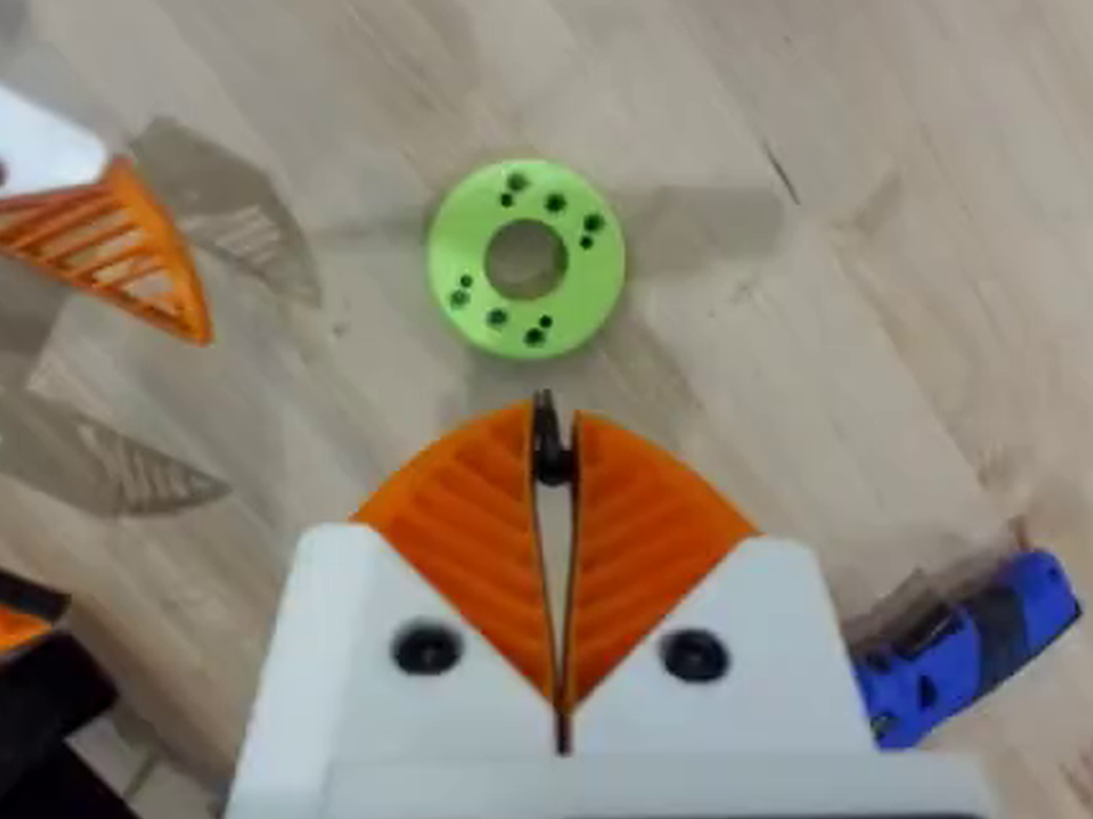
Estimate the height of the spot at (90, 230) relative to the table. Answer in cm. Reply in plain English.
The spot at (90, 230) is 16.5 cm above the table.
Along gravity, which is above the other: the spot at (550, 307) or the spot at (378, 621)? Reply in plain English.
The one that's higher is the spot at (378, 621).
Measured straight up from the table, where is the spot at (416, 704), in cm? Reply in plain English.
The spot at (416, 704) is 34.5 cm above the table.
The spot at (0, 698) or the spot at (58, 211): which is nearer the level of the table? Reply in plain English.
Of the spot at (0, 698) and the spot at (58, 211), the spot at (0, 698) is lower.
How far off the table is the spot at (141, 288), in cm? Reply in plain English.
Measured up from the table, the spot at (141, 288) is at 15.4 cm.
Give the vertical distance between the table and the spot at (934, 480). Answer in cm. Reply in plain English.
Relative to the table, the height of the spot at (934, 480) is 0.0 cm.
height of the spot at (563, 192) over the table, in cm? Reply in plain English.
Relative to the table, the height of the spot at (563, 192) is 2.0 cm.
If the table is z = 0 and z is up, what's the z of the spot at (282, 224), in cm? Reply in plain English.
The spot at (282, 224) is 0.0 cm above the table.
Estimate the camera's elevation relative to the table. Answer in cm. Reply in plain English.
The camera is 43.9 cm above the table.
